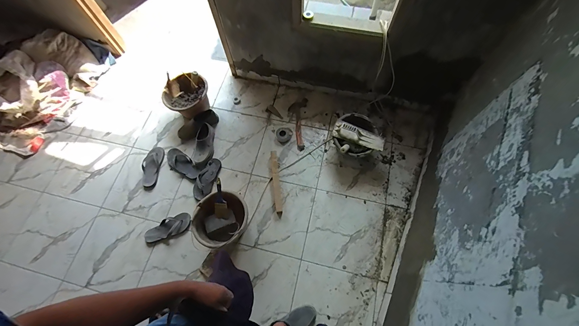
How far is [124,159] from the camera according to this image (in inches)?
64.22

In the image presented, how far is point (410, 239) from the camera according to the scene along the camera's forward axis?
1.252 m

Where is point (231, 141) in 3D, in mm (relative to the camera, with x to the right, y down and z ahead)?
(-373, -135, 1640)

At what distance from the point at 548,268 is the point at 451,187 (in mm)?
599

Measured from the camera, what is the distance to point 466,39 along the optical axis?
1.211 metres

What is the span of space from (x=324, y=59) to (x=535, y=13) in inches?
35.56

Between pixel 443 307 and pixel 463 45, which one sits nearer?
pixel 443 307

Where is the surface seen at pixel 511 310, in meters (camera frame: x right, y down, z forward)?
(0.453, 0.300, 0.524)

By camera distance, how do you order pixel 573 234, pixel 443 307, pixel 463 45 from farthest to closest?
pixel 463 45 → pixel 443 307 → pixel 573 234

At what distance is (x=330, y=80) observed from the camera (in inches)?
65.84

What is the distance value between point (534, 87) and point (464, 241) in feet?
1.671

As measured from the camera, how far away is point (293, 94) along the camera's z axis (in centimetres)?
179.1

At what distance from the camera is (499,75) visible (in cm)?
104.0

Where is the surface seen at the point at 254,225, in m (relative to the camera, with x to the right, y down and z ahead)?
(-0.195, 0.351, 1.447)

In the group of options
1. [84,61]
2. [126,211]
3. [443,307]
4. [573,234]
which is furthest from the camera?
[84,61]

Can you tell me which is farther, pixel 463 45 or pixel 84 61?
pixel 84 61

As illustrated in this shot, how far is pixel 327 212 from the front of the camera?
1.468 metres

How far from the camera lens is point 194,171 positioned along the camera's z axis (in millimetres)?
1562

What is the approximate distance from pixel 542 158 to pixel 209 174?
1.456 metres

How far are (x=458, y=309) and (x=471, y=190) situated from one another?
396 mm

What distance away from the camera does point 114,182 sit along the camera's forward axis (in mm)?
1567

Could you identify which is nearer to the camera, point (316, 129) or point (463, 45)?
point (463, 45)

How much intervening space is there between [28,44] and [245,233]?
1.993 metres
